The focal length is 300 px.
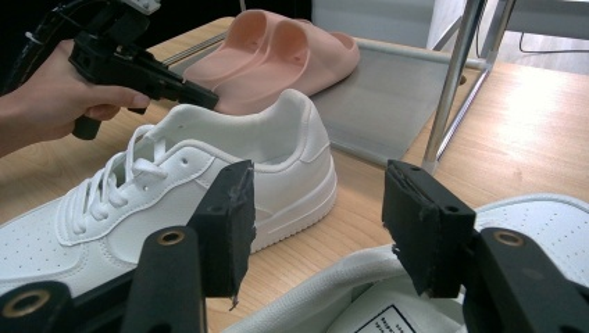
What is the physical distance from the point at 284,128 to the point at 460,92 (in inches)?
10.62

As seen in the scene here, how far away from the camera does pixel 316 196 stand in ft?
0.788

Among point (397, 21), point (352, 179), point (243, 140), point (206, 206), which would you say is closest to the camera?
point (206, 206)

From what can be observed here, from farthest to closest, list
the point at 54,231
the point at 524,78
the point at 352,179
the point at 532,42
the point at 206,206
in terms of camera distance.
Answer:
the point at 532,42, the point at 524,78, the point at 352,179, the point at 54,231, the point at 206,206

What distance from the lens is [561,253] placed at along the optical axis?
0.159m

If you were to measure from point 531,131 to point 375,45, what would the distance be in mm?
275

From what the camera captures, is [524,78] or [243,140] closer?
[243,140]

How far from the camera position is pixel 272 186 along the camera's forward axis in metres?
0.211

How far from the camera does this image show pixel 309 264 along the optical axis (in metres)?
0.235

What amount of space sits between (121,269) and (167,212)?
4.6 cm

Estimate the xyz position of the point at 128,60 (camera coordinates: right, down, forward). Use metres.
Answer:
(-0.156, -0.100, 0.283)

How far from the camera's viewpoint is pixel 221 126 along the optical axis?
242 mm

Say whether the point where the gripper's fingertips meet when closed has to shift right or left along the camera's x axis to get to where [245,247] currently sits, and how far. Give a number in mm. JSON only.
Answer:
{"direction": "left", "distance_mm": 23}

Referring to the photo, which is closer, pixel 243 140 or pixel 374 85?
pixel 243 140

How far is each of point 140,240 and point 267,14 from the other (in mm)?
384

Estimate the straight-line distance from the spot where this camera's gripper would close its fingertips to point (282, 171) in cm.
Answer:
9.9

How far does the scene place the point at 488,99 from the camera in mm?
373

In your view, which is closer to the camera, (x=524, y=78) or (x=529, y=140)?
(x=529, y=140)

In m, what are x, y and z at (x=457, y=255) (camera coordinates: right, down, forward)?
(0.040, 0.022, 0.074)

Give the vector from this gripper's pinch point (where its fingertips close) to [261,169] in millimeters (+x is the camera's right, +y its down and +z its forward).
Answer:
(-31, -4, 94)

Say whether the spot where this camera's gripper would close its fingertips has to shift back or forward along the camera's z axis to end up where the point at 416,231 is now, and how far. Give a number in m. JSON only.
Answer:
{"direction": "back", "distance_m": 0.030}

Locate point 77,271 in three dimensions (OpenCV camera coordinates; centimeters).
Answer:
(-13.6, 6.6, 18.8)

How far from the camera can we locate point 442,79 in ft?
1.351

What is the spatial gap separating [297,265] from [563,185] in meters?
0.247

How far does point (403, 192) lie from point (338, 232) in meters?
0.173

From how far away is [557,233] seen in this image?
0.169 metres

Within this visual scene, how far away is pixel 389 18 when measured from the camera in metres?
1.692
